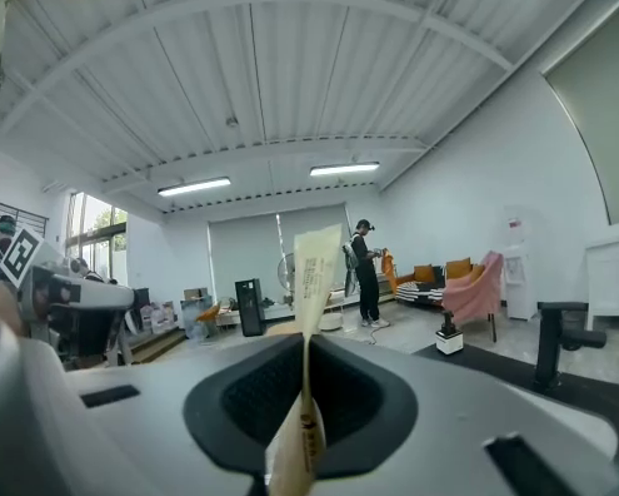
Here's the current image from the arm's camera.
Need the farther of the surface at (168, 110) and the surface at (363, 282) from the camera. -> The surface at (363, 282), by depth.
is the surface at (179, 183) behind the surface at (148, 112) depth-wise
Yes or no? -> yes
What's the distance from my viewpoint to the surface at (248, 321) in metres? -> I'd estimate 3.37 m.
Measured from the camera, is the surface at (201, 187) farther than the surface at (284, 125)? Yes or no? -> yes
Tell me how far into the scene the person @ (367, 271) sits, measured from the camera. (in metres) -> 2.92 m or so.
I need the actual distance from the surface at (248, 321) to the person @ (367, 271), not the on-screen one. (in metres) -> ~2.35 m
